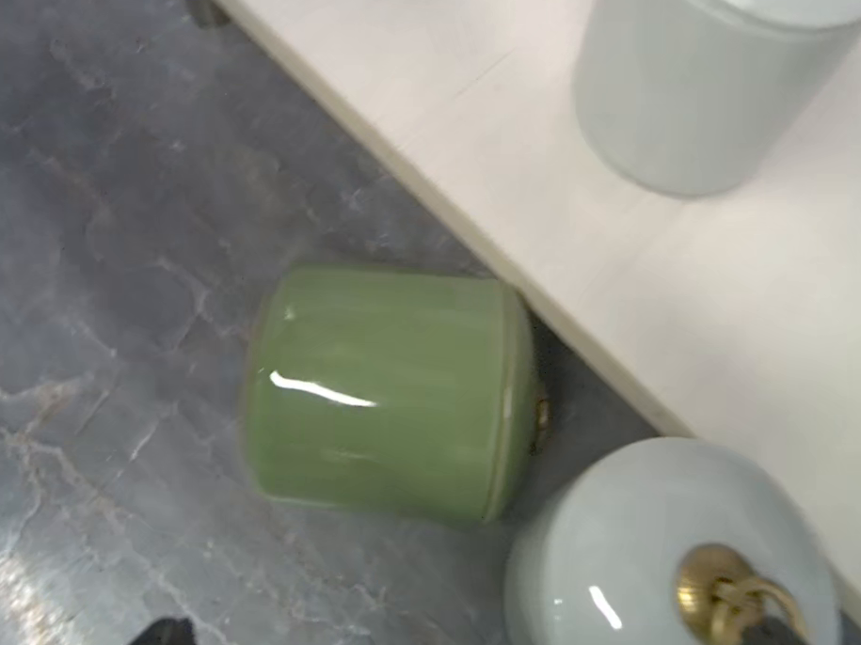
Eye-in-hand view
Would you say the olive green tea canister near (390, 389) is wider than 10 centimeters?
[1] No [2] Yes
[1]
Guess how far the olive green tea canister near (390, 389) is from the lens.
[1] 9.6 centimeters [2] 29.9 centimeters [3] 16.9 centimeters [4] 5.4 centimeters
[3]
